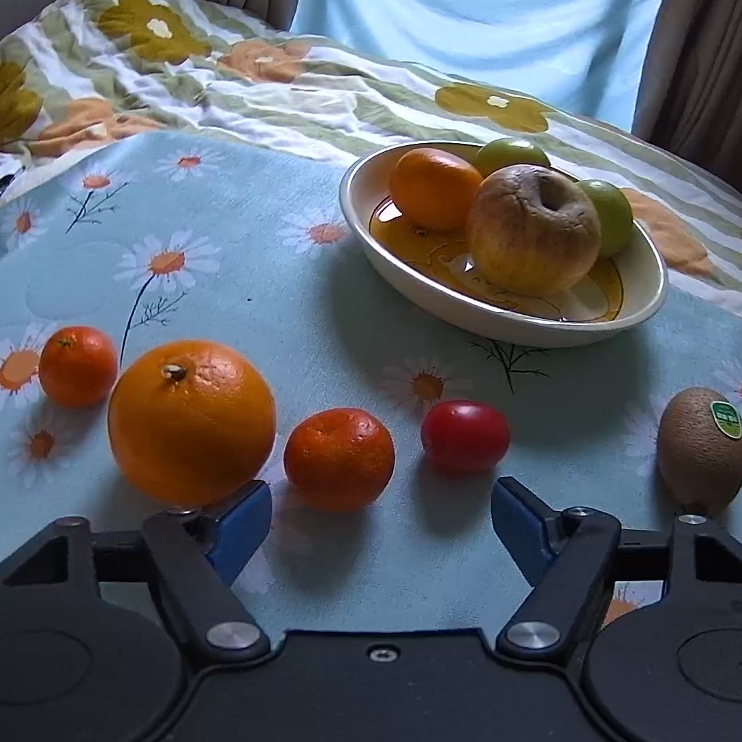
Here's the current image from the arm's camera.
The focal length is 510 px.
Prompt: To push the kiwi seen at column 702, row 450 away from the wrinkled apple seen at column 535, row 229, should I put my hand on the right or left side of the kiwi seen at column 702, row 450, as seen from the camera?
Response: left

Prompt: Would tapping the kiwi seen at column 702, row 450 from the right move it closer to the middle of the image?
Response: yes

